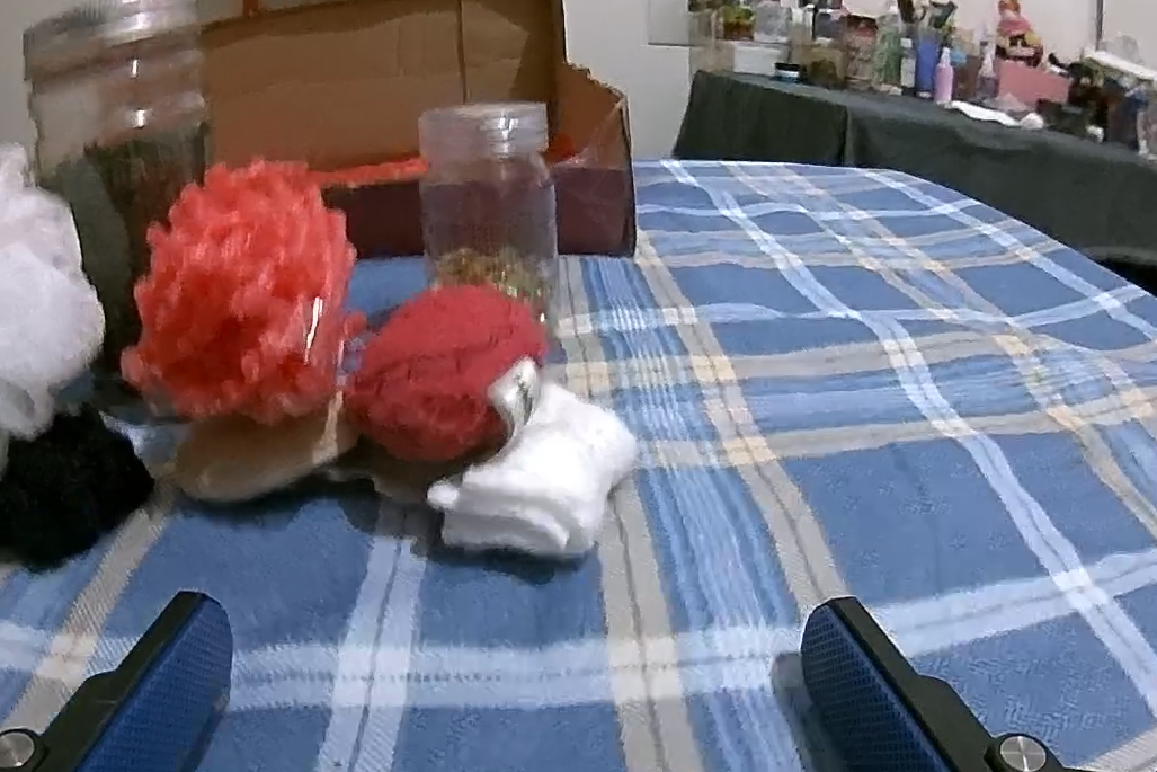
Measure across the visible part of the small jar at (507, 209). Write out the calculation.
Physical size ≈ 4.2 cm
Endpoints: (421, 213), (556, 208)
Size in the image = √((556 − 421)² + (213 − 208)²) = 135 px
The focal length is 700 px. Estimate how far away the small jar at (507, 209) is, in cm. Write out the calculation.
Depth = focal length × physical size ÷ size in the image = 700 × 4.2 ÷ 135 = 21.8 cm
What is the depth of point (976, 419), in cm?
17.2
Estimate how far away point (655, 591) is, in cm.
12.9
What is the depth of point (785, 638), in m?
0.12
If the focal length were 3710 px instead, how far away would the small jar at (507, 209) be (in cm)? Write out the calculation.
Depth = focal length × physical size ÷ size in the image = 3710 × 4.2 ÷ 135 = 115.4 cm
